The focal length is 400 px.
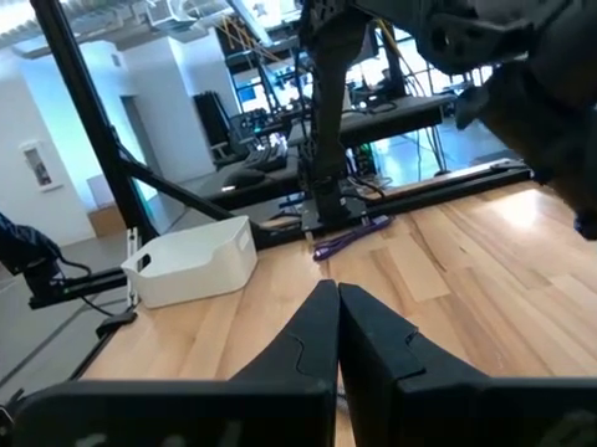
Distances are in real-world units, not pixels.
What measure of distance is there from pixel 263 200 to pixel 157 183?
0.345 meters

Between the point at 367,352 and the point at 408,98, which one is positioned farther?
the point at 408,98

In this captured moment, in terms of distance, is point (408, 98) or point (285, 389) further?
point (408, 98)

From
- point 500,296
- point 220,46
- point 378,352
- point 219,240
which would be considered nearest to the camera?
point 378,352

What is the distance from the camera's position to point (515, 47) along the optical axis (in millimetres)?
257

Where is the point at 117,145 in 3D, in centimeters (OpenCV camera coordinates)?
(-32.6, -14.0, 72.8)

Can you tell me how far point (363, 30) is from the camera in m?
0.490

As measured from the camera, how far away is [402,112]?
3.496 ft

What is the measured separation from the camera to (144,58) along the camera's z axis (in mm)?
5100

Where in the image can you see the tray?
[192, 260]

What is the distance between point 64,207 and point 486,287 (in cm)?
532.8

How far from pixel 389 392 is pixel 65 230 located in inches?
220.89

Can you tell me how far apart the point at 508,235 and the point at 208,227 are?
47.7 centimetres

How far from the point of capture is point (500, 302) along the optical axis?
418mm

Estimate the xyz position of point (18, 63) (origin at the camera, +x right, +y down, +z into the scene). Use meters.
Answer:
(-3.081, -1.757, 4.414)

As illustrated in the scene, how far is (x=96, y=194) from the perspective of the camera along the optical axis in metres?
4.920

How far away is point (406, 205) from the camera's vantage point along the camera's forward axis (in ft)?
2.455

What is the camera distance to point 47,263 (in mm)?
789
